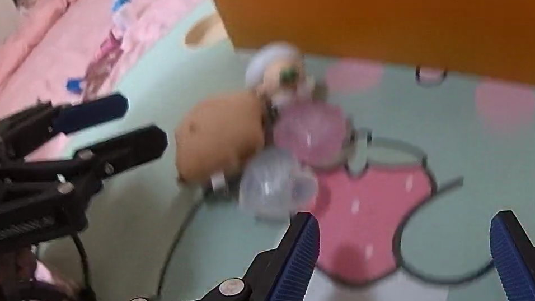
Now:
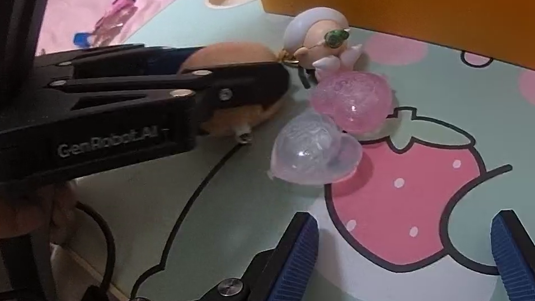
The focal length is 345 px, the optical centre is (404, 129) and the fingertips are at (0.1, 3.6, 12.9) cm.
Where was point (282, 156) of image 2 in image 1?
[249, 189]
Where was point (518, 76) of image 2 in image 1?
[473, 89]
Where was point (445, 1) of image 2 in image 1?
[394, 26]
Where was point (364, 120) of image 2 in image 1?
[320, 150]
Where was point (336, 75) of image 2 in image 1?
[293, 109]
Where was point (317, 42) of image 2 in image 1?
[274, 79]
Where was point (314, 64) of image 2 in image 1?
[273, 101]
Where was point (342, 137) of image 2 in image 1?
[301, 168]
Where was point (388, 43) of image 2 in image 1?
[346, 70]
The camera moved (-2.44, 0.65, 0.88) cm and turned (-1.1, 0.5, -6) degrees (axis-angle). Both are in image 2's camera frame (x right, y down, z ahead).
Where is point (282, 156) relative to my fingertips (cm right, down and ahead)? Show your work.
Same point in image 1: (249, 189)
Lens distortion: too large to triangulate
Estimated depth ≈ 13.3 cm
Right of the camera ≈ -4.9 cm
Down from the camera ≈ 1.1 cm
Offset = (right, down, depth) - fingertips = (-4.9, 1.1, 13.3) - (0.1, 3.6, 12.9) = (-5.0, -2.5, 0.4) cm
Would closing now pinch that exact spot? no
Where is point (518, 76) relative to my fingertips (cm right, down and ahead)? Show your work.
Same point in image 1: (473, 89)
Lens distortion: too large to triangulate
Estimated depth ≈ 18.5 cm
Right of the camera ≈ 6.4 cm
Down from the camera ≈ -3.0 cm
Offset = (right, down, depth) - fingertips = (6.4, -3.0, 18.5) - (0.1, 3.6, 12.9) = (6.3, -6.6, 5.6) cm
Would closing now pinch that exact spot? no
